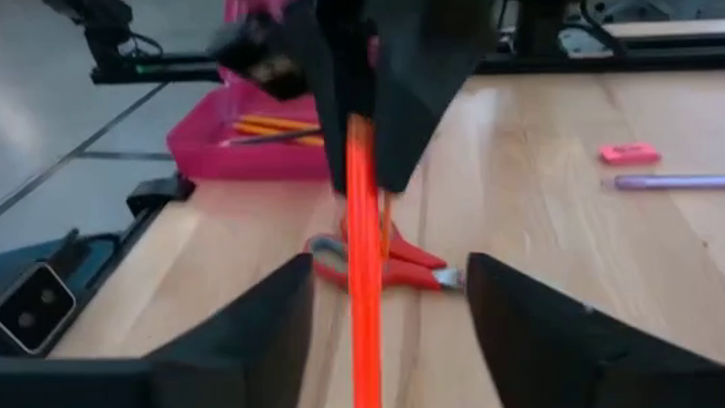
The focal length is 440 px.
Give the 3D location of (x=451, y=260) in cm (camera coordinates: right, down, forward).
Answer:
(6.2, 3.9, 31.0)

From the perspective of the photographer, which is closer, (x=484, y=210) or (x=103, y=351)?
(x=103, y=351)

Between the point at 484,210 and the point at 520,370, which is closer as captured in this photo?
the point at 520,370

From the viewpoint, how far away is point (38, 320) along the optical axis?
261 mm

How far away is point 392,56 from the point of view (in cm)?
15.1

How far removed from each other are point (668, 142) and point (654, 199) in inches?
3.78

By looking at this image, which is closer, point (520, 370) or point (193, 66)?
point (520, 370)

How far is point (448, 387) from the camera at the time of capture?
0.778ft

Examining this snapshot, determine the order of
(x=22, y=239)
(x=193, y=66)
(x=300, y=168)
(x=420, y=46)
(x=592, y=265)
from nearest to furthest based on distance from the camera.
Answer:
(x=420, y=46) < (x=592, y=265) < (x=300, y=168) < (x=193, y=66) < (x=22, y=239)

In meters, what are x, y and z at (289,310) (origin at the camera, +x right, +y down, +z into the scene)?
(-0.013, 0.019, 0.077)

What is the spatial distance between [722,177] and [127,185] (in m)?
2.104

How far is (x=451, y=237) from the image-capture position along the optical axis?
1.077 ft

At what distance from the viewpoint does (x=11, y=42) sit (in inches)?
154.28

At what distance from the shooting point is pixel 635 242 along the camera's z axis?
31.0 centimetres

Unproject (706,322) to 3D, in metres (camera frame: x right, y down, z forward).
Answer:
(0.197, 0.067, 0.257)

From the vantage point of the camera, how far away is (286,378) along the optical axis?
0.078 m

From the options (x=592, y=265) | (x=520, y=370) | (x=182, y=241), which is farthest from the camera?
(x=182, y=241)

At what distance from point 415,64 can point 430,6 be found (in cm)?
2.0

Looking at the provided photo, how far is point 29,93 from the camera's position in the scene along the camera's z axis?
117.08 inches

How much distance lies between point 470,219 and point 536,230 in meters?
0.048

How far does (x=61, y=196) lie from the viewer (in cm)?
192.0

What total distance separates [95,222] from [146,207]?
1.630 m
